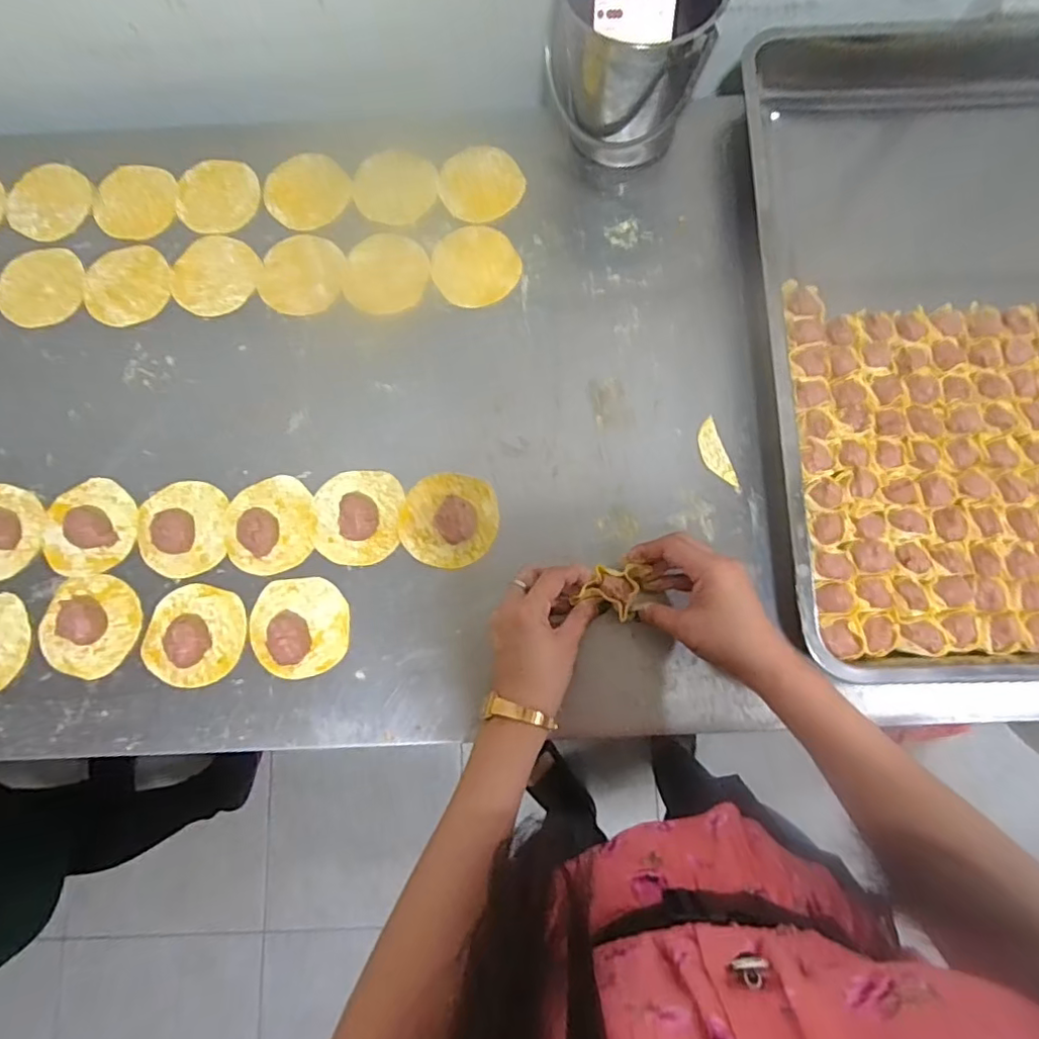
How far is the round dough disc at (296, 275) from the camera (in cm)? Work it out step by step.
Edge pixels: (258, 274), (342, 274)
Physical size ~ 7.9 cm
Apparent size = 342 - 258 = 84 px
Focal length ~ 590 px
Depth = focal length * physical size / apparent size = 590 * 7.9 / 84 = 55.5 cm
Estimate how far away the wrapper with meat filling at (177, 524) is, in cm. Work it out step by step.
Edge pixels: (182, 481), (181, 580)
Physical size ~ 8.6 cm
Apparent size = sqrt((182 - 181)**2 + (580 - 481)**2) = 99 px
Depth = focal length * physical size / apparent size = 590 * 8.6 / 99 = 51.3 cm
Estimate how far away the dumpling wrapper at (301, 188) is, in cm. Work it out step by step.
Edge pixels: (262, 192), (351, 192)
Physical size ~ 8.8 cm
Apparent size = 351 - 262 = 89 px
Depth = focal length * physical size / apparent size = 590 * 8.8 / 89 = 58.3 cm
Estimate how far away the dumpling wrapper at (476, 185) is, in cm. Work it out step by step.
Edge pixels: (437, 186), (526, 186)
Physical size ~ 8.7 cm
Apparent size = 526 - 437 = 89 px
Depth = focal length * physical size / apparent size = 590 * 8.7 / 89 = 57.7 cm
